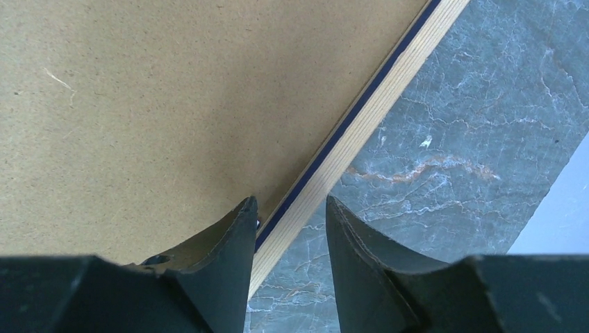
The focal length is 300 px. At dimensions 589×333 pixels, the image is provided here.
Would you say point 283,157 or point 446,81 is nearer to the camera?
point 283,157

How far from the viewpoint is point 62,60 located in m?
0.10

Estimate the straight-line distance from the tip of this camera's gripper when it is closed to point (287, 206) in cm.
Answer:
2.0

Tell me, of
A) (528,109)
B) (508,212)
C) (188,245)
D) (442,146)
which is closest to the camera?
(188,245)

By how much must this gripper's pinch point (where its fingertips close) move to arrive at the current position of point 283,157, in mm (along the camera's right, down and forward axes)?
(-4, -23, 6)

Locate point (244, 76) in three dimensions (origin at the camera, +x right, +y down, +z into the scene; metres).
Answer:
(-0.022, -0.041, 0.134)

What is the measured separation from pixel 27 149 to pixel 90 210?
0.03m

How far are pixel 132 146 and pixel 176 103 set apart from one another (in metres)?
0.03

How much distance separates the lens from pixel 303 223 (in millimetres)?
177

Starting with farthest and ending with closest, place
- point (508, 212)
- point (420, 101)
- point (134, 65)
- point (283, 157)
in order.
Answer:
point (508, 212)
point (420, 101)
point (283, 157)
point (134, 65)

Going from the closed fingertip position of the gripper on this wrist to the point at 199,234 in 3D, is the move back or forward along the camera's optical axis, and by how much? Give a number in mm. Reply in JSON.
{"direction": "back", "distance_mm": 55}

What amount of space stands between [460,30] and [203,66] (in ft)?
0.53

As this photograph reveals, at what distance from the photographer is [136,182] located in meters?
0.13

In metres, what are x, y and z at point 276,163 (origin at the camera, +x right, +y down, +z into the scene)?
(-0.009, -0.002, 0.156)

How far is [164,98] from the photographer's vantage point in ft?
0.40

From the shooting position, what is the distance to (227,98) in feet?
0.44

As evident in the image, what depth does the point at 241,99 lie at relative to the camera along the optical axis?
13.6 centimetres

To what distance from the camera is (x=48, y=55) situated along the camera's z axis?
0.10 meters

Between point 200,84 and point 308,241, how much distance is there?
11.6cm

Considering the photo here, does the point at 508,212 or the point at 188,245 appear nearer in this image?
the point at 188,245

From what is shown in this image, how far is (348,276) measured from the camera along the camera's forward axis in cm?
8.7

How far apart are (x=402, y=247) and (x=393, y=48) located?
0.12 metres

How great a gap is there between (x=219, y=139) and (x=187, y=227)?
0.151 ft

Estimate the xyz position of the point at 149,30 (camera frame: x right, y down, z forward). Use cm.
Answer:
(-5.5, -5.2, 11.3)

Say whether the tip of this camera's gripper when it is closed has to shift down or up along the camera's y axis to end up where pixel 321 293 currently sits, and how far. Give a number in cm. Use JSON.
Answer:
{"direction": "down", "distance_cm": 7.2}

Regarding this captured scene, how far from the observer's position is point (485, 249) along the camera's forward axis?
0.923 feet

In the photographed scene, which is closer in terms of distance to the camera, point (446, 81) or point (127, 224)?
point (127, 224)
